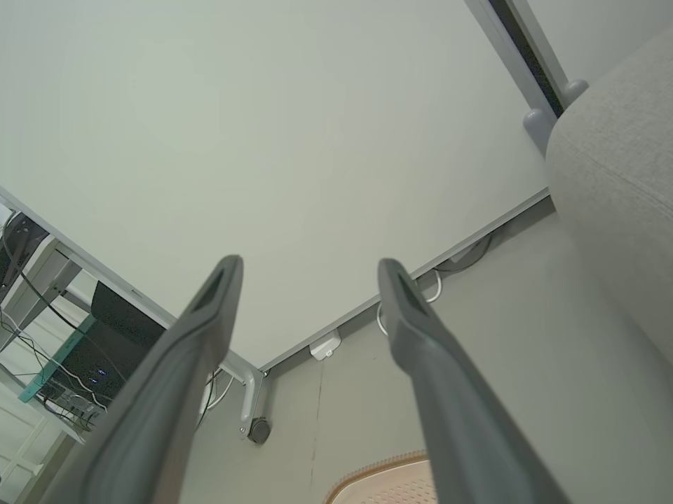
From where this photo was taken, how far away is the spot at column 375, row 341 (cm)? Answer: approximately 89.5 cm
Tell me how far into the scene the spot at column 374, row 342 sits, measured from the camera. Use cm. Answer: approximately 89.2 cm
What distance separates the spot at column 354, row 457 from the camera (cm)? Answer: approximately 69.8 cm
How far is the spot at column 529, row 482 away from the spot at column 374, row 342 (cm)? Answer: approximately 86.4 cm
